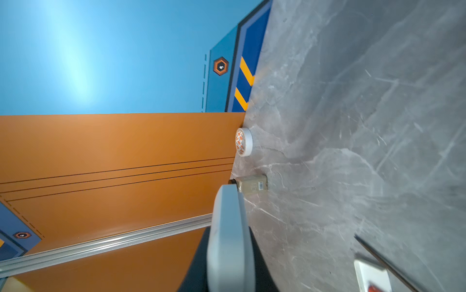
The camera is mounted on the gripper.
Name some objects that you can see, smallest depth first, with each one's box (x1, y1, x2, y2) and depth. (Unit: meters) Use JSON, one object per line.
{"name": "dark metal rod", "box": [354, 235, 420, 292], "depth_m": 0.224}
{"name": "white round container", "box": [235, 128, 253, 157], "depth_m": 0.600}

